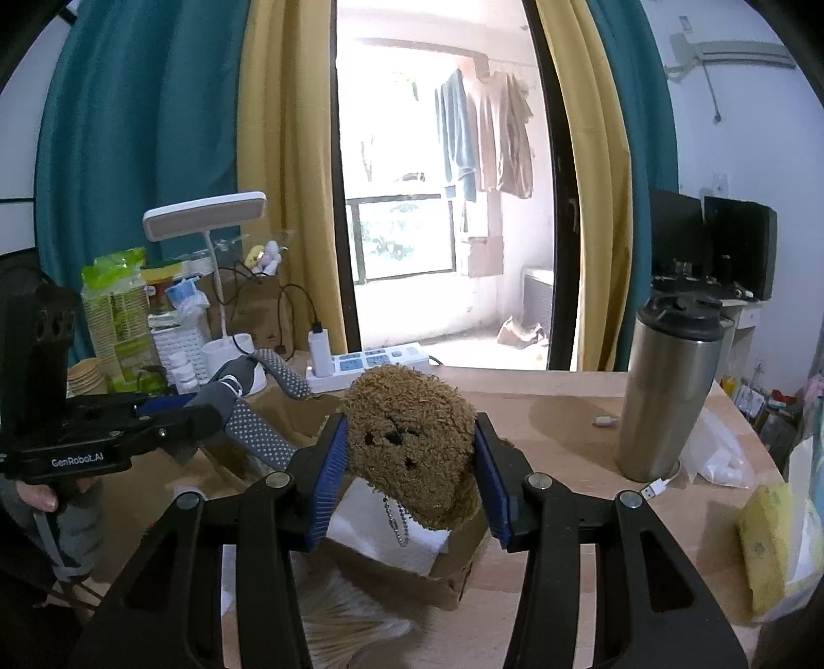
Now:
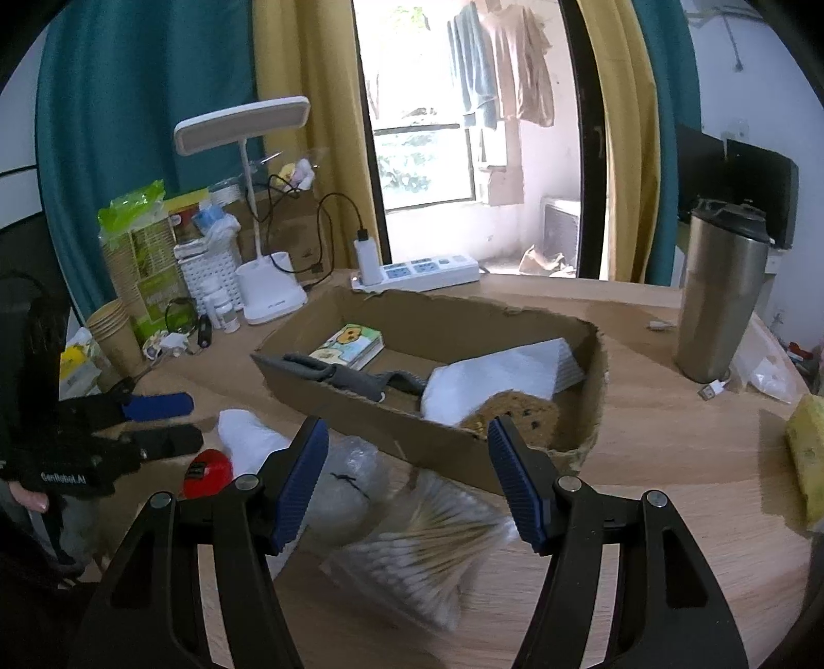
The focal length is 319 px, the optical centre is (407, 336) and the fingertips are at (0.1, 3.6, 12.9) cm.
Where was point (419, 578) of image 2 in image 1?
[314, 654]
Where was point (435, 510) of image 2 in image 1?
[331, 603]
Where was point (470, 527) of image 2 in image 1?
[360, 620]
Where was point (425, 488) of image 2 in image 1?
[328, 584]
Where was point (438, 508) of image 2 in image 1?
[334, 602]
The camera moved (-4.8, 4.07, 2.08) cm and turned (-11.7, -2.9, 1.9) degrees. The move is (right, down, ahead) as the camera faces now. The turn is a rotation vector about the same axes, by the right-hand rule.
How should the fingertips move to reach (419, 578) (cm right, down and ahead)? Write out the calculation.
In image 1: (314, 654)
Lens distortion: too large to triangulate
Estimated depth ~ 11.8 cm
Right of the camera ~ 0.6 cm
Down from the camera ~ 11.4 cm
From the fingertips = (right, down, depth) - fingertips = (0.6, 11.4, 11.8) - (0.1, 3.6, 12.9) = (0.5, 7.8, -1.1) cm
Between the fingers? no
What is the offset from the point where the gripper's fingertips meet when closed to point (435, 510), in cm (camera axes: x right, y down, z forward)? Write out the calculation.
In image 1: (331, 603)
Lens distortion: too large to triangulate
Estimated depth ~ 15.3 cm
Right of the camera ~ 1.5 cm
Down from the camera ~ 9.4 cm
From the fingertips = (right, down, depth) - fingertips = (1.5, 9.4, 15.3) - (0.1, 3.6, 12.9) = (1.4, 5.8, 2.4) cm
Between the fingers? no
